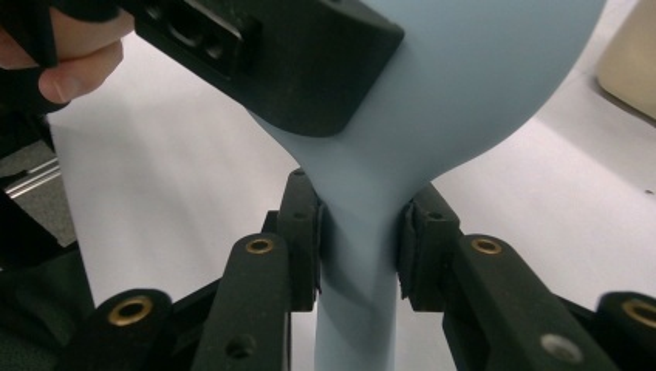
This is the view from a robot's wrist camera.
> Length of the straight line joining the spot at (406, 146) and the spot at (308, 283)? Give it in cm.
About 3.7 centimetres.
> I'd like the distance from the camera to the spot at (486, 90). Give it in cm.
About 6.1 centimetres.
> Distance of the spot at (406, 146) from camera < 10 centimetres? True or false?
True.
